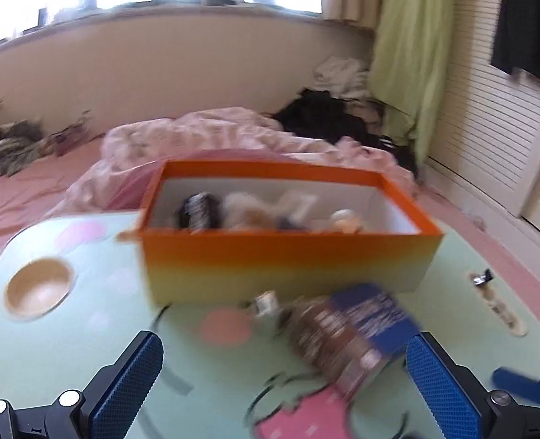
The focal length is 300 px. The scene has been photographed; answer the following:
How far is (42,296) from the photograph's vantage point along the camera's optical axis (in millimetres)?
196

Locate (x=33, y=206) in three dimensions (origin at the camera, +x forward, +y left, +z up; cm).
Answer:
(67.3, 70.2, 5.8)

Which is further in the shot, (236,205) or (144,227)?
(236,205)

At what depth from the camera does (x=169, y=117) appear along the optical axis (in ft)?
4.031

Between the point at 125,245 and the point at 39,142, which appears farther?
the point at 39,142

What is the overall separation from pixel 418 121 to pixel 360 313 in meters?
1.013

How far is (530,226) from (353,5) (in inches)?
43.55

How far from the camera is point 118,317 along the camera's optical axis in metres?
0.192

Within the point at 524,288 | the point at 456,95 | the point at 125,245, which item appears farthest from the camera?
the point at 456,95

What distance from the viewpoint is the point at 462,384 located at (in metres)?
0.061

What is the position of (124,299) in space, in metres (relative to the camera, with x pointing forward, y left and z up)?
(0.208, 0.116, -0.061)

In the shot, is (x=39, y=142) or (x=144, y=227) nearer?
(x=144, y=227)

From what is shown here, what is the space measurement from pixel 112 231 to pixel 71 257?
5.5 centimetres

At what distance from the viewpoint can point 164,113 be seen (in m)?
1.213

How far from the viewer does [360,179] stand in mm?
322

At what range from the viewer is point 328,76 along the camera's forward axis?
1.260m

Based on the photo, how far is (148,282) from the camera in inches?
7.58

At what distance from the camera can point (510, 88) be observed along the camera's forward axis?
660 millimetres

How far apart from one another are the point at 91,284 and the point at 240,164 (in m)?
0.180

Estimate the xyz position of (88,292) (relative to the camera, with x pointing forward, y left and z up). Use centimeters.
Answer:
(20.7, 15.2, -5.6)

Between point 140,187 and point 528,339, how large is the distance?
0.484 metres

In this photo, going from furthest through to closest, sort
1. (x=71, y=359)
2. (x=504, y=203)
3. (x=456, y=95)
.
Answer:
(x=456, y=95) > (x=504, y=203) > (x=71, y=359)

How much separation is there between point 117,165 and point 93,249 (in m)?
0.420
